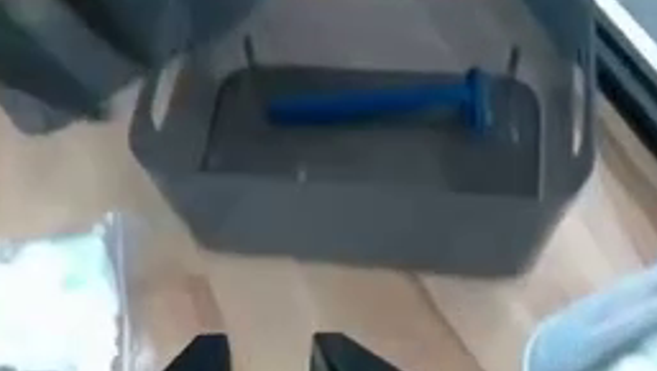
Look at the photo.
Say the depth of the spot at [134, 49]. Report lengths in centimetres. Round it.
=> 26
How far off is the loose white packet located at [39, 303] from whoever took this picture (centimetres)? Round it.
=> 39
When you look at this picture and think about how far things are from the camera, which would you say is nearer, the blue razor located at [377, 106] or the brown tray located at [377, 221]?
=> brown tray
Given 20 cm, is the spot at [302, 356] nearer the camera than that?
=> No.
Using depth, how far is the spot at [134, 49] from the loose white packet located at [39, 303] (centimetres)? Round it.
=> 18
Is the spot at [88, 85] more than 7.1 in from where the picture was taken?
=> Yes.
